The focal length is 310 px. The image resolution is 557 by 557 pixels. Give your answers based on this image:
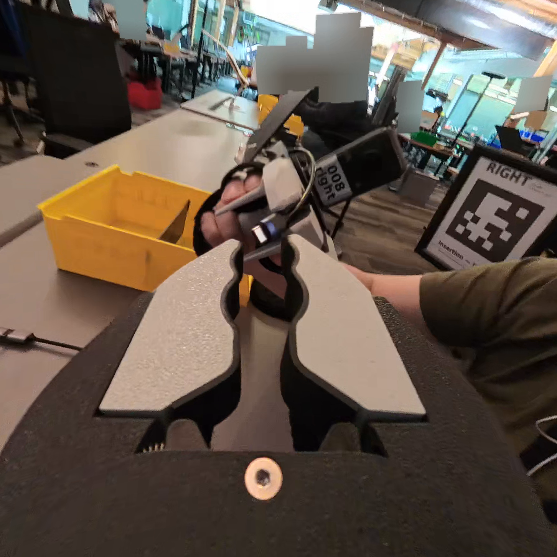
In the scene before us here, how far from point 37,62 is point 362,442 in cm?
152.2

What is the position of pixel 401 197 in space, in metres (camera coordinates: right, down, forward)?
(1.736, -1.175, 4.393)

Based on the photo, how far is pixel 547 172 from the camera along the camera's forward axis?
0.63 meters

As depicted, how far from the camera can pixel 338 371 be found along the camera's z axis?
7.3 centimetres

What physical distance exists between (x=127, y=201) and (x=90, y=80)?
1.07 m

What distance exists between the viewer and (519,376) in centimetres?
38.0

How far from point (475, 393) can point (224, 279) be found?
0.07m

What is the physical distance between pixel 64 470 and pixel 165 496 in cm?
2.0

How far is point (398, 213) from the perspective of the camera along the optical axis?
3725 millimetres

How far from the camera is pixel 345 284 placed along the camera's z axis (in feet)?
0.33

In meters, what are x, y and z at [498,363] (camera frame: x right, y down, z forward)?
(0.275, 0.105, 0.407)

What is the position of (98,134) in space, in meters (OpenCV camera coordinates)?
(-0.792, -0.638, 1.291)

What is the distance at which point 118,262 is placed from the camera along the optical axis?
16.72 inches

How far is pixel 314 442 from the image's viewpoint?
35.4 centimetres

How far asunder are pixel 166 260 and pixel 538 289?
0.46m

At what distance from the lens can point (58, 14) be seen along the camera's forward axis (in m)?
1.06

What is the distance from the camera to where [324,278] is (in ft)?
0.34

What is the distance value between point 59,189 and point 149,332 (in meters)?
0.71
